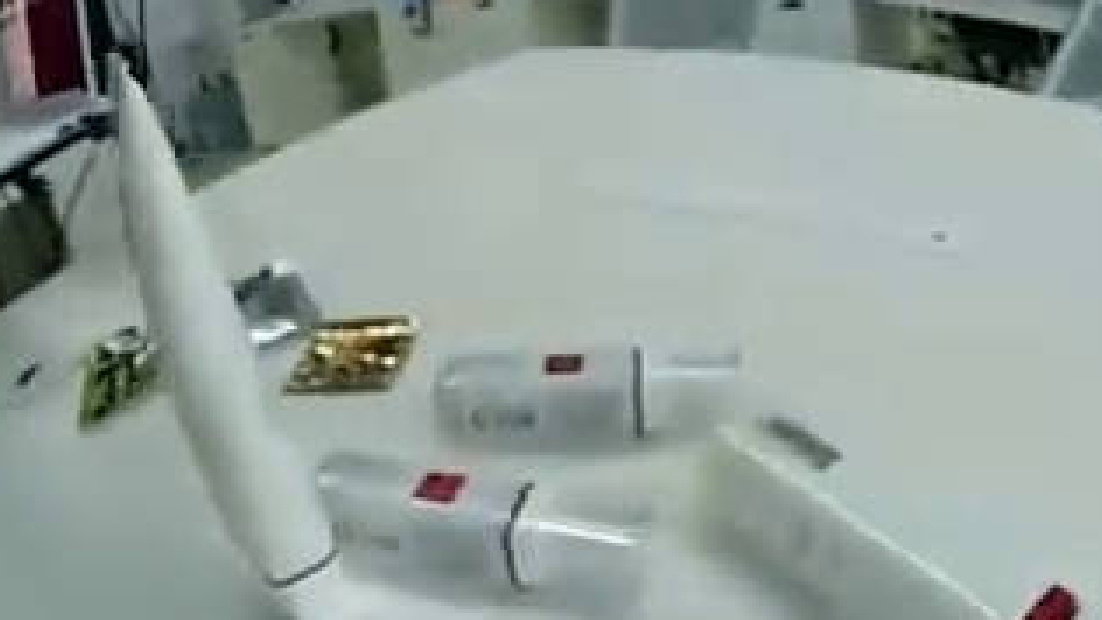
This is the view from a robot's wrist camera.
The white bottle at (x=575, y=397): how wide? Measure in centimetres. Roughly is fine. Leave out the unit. 4
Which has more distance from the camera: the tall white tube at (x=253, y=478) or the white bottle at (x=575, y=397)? white bottle
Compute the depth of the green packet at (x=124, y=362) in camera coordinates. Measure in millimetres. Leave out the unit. 404
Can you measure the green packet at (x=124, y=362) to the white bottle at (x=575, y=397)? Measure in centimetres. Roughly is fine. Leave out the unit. 31
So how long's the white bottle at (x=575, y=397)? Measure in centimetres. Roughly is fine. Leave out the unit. 12
